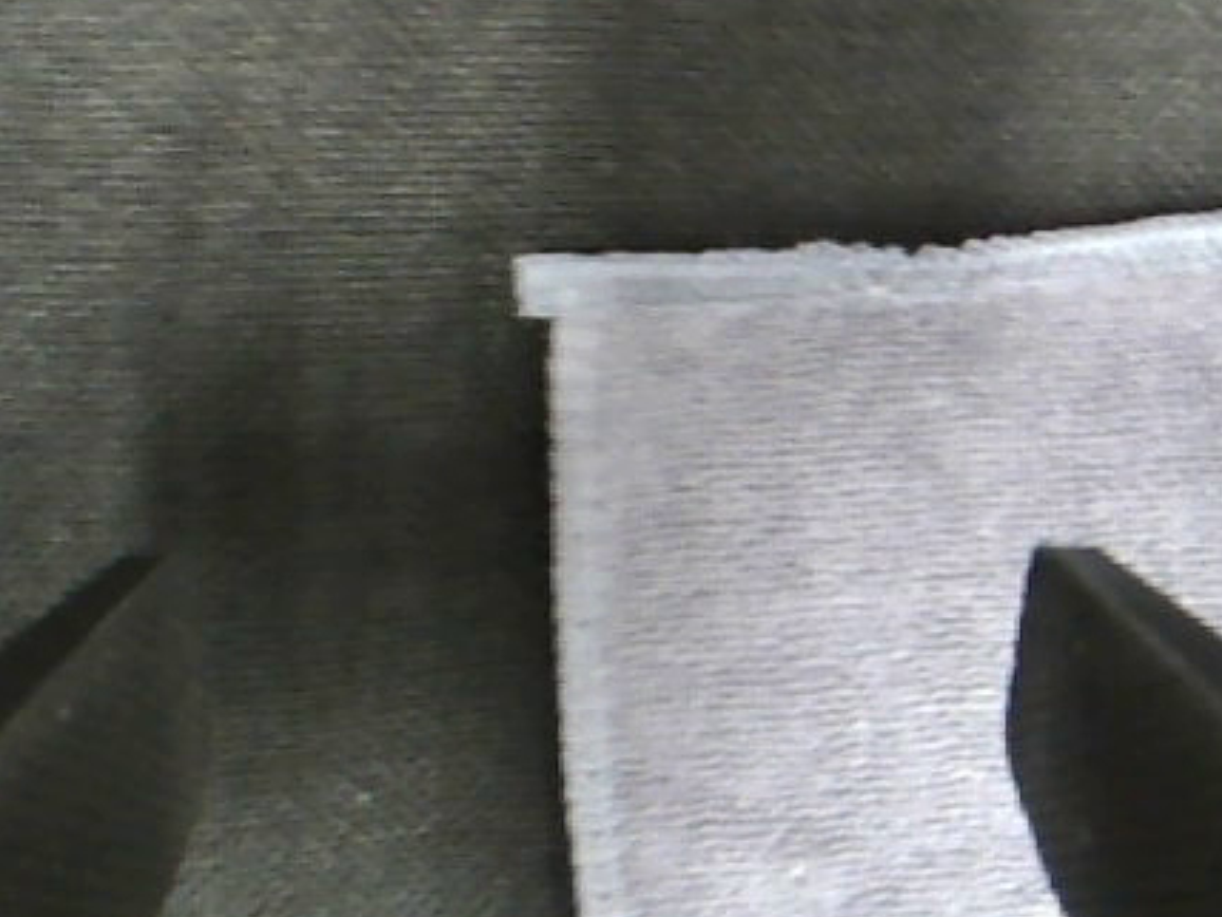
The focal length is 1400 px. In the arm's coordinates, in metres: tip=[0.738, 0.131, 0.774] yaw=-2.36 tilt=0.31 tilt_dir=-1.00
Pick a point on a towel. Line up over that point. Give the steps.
Towel: at (824, 445)
Going straight down, the gripper lands at: (579, 553)
Offset right in the image ≈ 0.027 m
Offset up in the image ≈ 0.011 m
Image right, in the arm's axes = (cos(yaw), sin(yaw)) = (cos(-2.36), sin(-2.36)) = (-0.710, -0.704)
Image up, in the arm's axes = (-sin(yaw), cos(yaw)) = (0.704, -0.710)
Move = offset right × image right + offset up × image up = 0.027 × (-0.710, -0.704) + 0.011 × (0.704, -0.710) = (-0.011, -0.027) m
Target = tip + move = (0.738, 0.131) + (-0.011, -0.027) = (0.727, 0.104) m
Distance to move = √((-0.011)² + (-0.027)²) = 0.029 m
Lined up to begin with (within 0.02 m)? 0.029 ≥ 0.02, so no
